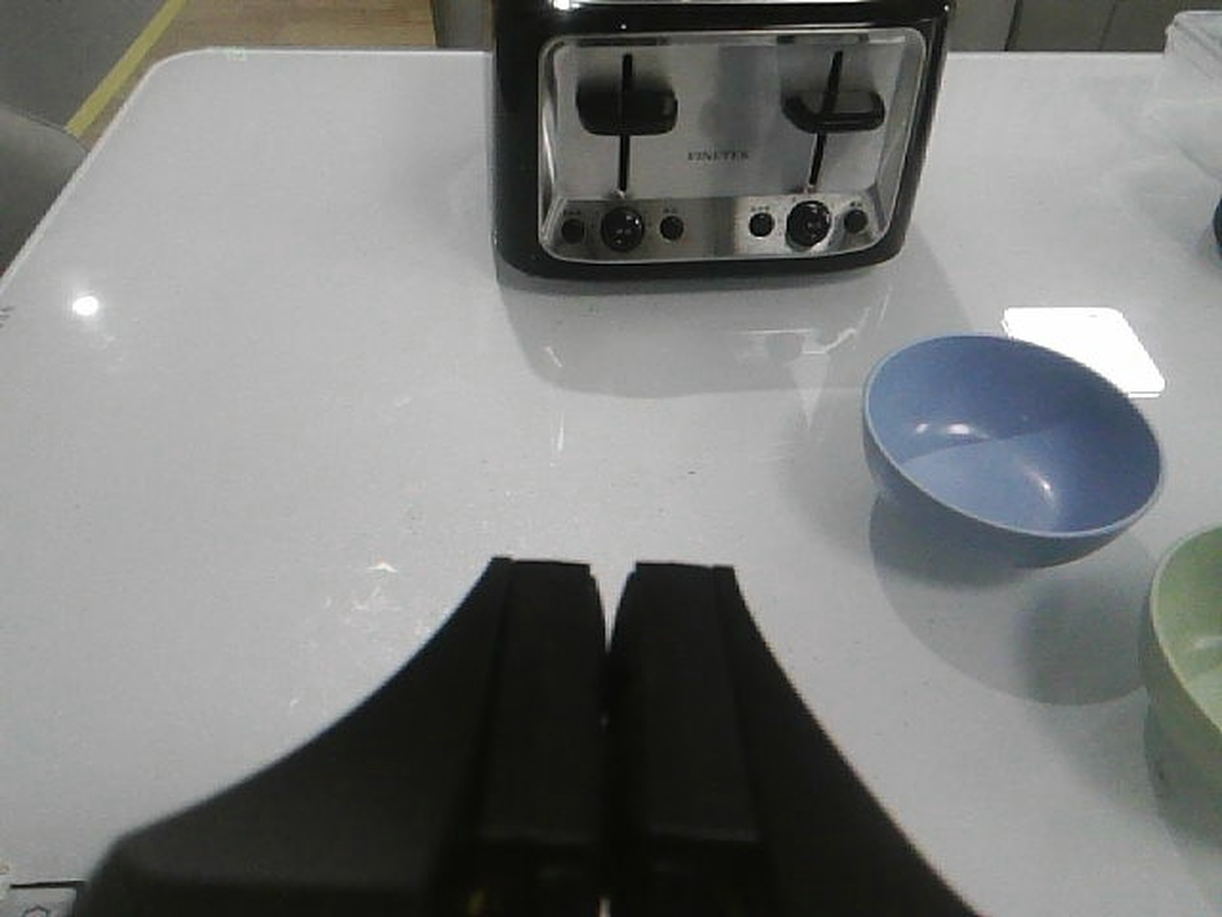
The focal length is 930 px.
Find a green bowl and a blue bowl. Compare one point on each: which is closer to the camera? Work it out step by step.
Green bowl: pixel (1190, 648), depth: about 41.0 cm
Blue bowl: pixel (1003, 444), depth: about 49.9 cm
Compare the depths: 41.0 < 49.9
Answer: green bowl
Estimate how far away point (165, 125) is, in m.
0.742
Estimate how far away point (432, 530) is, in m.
0.461
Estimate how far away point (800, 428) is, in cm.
51.7
